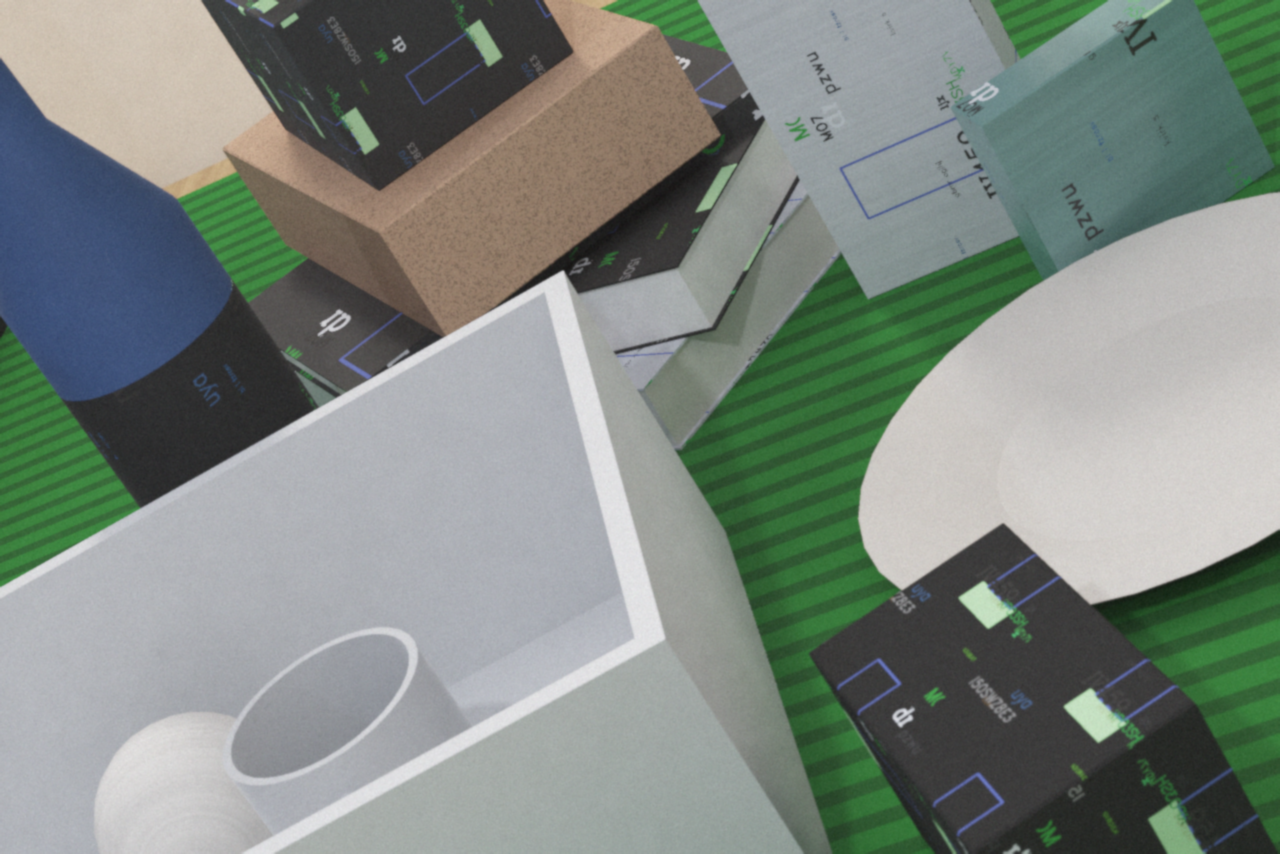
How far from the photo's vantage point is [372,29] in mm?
1195

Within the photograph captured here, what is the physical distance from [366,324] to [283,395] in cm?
11.5

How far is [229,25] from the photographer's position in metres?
1.273

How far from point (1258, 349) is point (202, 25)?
2.754 metres

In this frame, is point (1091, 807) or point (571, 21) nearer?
point (1091, 807)

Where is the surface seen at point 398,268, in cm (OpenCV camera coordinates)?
(-9.2, -6.0, 119.5)

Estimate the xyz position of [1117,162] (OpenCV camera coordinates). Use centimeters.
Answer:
(17.1, -9.5, 112.9)

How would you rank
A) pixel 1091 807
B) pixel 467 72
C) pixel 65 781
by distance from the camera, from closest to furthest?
pixel 1091 807, pixel 65 781, pixel 467 72

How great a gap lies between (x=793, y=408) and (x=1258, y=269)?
193mm

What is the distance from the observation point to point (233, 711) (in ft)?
3.721

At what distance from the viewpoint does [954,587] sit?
88.7 centimetres

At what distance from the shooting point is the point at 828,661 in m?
0.889

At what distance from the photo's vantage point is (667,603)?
0.894m

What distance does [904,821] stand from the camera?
37.13 inches

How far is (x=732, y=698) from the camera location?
919 millimetres

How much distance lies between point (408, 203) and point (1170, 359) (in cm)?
29.9

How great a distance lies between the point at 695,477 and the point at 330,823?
1.136 ft

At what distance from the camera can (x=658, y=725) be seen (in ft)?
2.837

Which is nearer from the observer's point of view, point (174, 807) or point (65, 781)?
point (174, 807)

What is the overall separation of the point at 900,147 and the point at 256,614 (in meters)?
0.300

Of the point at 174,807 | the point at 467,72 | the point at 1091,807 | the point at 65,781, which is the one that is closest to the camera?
the point at 1091,807

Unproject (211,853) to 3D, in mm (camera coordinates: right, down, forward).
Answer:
(-143, 142, 1047)
